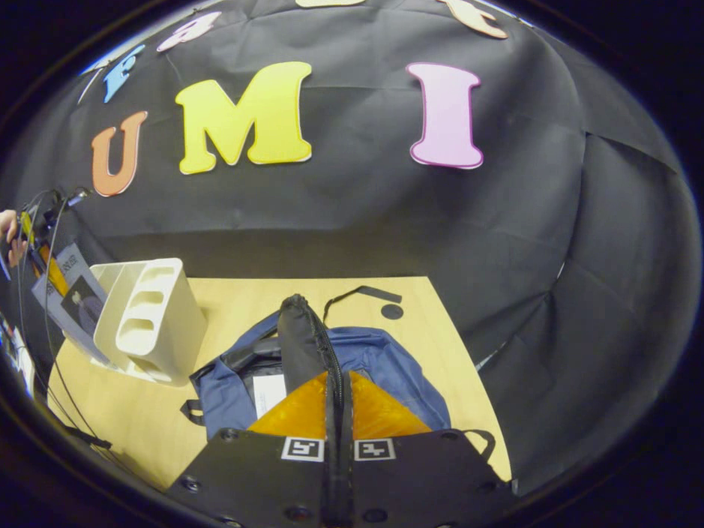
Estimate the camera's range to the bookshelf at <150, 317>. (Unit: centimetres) About 33 cm.
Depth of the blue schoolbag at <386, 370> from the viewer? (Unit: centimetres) About 39 cm.
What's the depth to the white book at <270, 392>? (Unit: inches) About 14 in.
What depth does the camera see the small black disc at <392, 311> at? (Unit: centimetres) About 60 cm.
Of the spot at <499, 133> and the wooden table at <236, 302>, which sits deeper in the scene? The wooden table at <236, 302>.
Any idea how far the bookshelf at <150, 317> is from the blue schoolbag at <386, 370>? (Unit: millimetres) About 446 mm.
